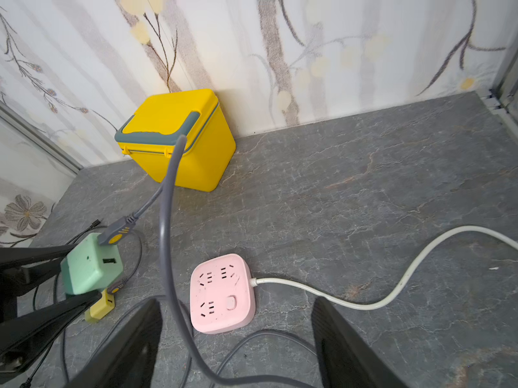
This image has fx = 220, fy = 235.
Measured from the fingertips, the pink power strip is 10 inches away.
